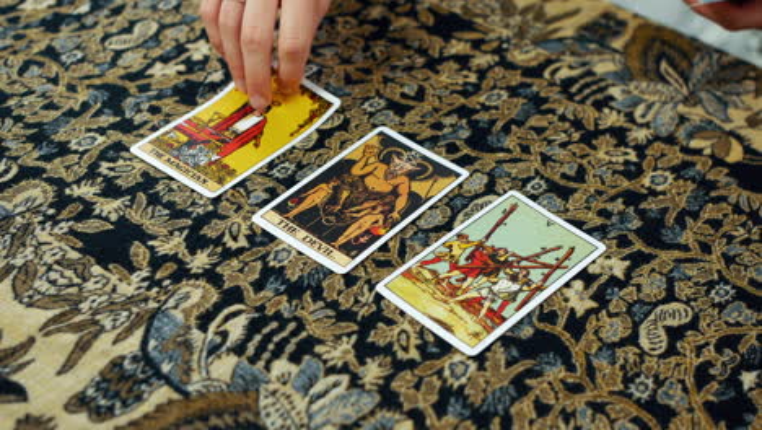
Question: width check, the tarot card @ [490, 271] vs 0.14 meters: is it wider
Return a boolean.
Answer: false

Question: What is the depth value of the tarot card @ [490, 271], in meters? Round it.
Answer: About 0.67 meters from the camera.

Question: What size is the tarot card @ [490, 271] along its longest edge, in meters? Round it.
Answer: Best guess, 0.11 meters.

